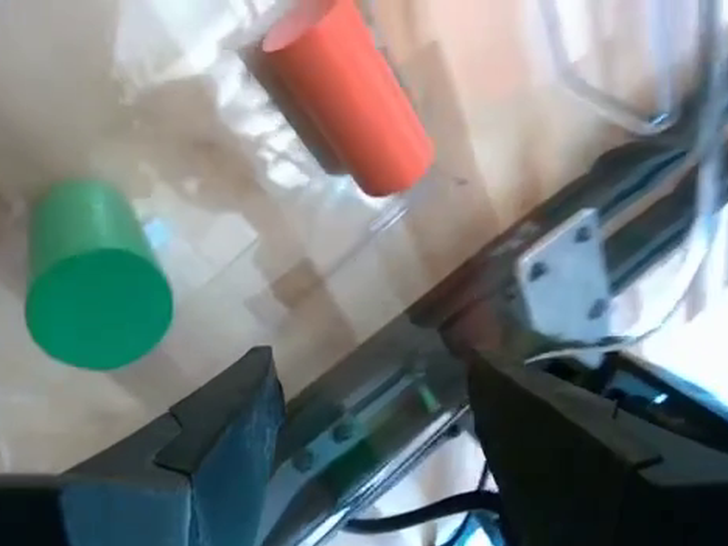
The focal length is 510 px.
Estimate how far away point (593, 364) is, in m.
0.172
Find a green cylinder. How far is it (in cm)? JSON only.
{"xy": [98, 305], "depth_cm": 10.9}
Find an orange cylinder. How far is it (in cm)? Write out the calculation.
Location: (327, 61)
Opposite edges: (312, 117), (392, 73)
Span in pixels = √((392 − 312)² + (117 − 73)²) = 91 px
Physical span ≈ 2.9 cm
Depth = focal length × physical span / span in pixels = 510 × 2.9 / 91 = 16.3 cm
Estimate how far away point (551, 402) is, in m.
0.078
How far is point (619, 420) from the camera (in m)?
0.073
